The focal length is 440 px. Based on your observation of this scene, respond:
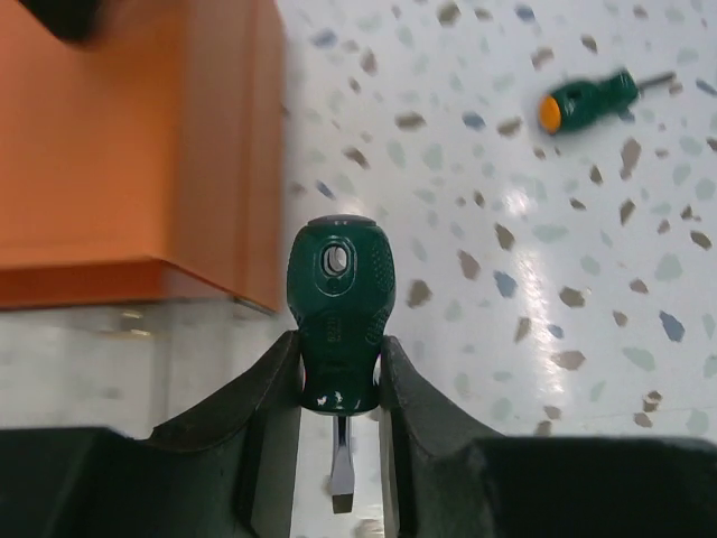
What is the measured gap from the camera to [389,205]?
0.307m

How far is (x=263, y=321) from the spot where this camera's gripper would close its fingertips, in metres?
0.161

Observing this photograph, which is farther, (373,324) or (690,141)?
(690,141)

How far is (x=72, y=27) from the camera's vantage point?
170 mm

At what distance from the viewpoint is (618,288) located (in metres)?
0.276

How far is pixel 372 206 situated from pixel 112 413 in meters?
0.226

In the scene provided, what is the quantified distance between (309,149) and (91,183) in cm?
17.9

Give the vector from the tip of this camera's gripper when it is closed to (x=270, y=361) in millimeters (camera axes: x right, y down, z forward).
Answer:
(-17, -1, -34)

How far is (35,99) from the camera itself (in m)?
0.179

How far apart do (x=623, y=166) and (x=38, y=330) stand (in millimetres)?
428

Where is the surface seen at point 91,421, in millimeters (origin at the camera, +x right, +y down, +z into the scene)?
(-186, 101, 293)

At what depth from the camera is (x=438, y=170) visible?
1.012 feet

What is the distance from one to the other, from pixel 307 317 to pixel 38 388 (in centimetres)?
28.4

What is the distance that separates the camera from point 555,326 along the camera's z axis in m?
0.275

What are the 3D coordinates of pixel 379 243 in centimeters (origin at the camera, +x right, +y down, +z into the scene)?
(0.4, -0.8, 12.9)

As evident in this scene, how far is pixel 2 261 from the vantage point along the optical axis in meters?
0.159

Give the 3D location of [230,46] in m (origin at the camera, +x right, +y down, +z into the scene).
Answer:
(-0.071, -0.118, 0.225)

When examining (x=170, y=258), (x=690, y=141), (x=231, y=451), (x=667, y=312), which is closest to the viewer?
(x=231, y=451)

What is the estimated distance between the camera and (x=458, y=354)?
10.93 inches

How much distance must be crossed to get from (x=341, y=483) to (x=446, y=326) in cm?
16.0

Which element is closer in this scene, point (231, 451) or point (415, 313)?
point (231, 451)

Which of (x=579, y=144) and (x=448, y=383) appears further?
(x=579, y=144)

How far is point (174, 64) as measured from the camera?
17.4 centimetres

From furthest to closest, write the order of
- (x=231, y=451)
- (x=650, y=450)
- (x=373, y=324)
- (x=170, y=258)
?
(x=170, y=258)
(x=373, y=324)
(x=231, y=451)
(x=650, y=450)

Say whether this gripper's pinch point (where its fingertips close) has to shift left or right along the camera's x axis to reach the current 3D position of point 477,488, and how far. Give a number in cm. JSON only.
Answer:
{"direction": "right", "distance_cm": 1.7}

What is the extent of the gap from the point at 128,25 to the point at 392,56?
20.5 centimetres

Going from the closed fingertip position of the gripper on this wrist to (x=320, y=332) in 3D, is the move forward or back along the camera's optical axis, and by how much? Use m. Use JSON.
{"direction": "back", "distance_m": 0.022}
